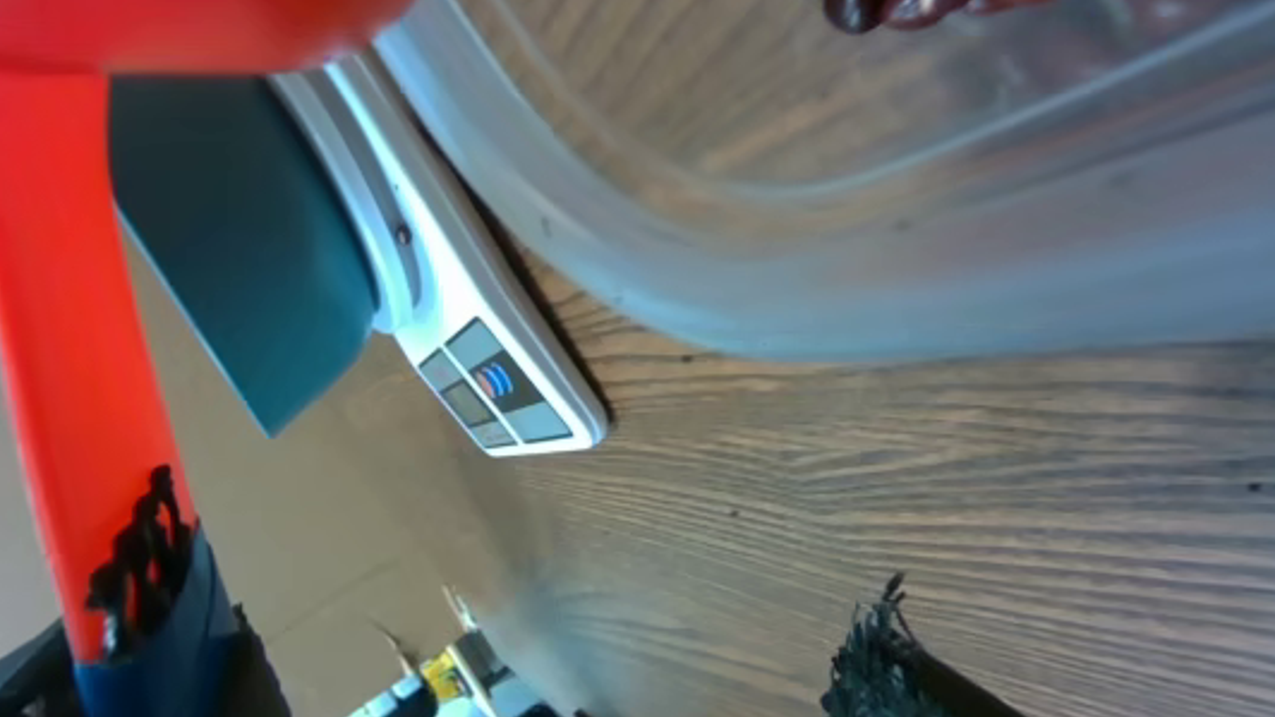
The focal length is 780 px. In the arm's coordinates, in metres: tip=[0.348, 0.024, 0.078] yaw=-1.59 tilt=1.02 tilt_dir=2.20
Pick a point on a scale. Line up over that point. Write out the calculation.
Scale: pixel (269, 181)
Where the gripper would land: (983, 305)
Gap right in the picture ≈ -0.192 m
Gap up in the picture ≈ -0.080 m, after correcting for the viewing angle (in raw pixels, the point is above the landing spot)
Picture right, in the arm's axes = (cos(yaw), sin(yaw)) = (cos(-1.59), sin(-1.59)) = (-0.019, -1.000)
Picture up, in the arm's axes = (-sin(yaw), cos(yaw)) = (1.000, -0.019)
Move = gap right · picture right + gap up · picture up = -0.192 · (-0.019, -1.000) + (-0.080) · (1.000, -0.019) = (-0.076, 0.194) m
Target = tip + move = (0.348, 0.024) + (-0.076, 0.194) = (0.272, 0.218) m
Length of the move = √((-0.076)² + 0.194²) = 0.208 m
Lined up before moving (within 0.02 m)? 0.208 ≥ 0.02, so no
